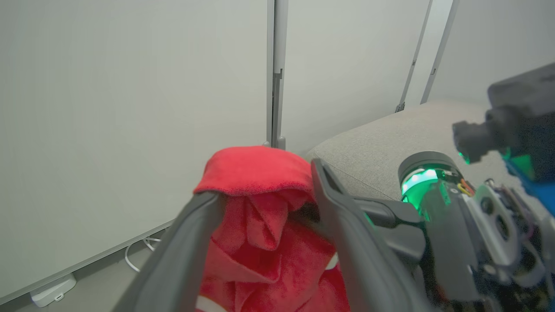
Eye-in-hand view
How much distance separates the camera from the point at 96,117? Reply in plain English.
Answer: The point at 96,117 has a depth from the camera of 0.452 m.
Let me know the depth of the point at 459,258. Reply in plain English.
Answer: Seen from the camera, the point at 459,258 lies at a depth of 0.095 m.
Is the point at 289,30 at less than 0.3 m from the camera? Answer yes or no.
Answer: no
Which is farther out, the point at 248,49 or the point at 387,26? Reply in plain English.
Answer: Depth comparison of the point at 248,49 and the point at 387,26: the farther is the point at 387,26.
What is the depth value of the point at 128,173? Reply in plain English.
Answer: The distance between the lens and the point at 128,173 is 0.540 m.
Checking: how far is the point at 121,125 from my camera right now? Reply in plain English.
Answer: From the viewpoint of this photo, the point at 121,125 is 0.490 m away.
